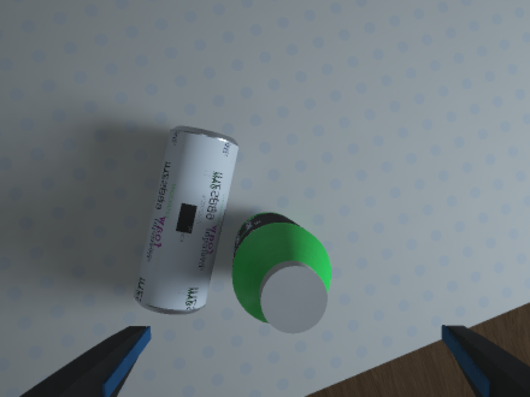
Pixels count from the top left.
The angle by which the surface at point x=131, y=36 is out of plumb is 90°.
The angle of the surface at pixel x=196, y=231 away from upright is 66°.
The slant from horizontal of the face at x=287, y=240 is 65°.
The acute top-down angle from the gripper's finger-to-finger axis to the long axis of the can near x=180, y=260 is 78°.
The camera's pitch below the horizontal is 86°.
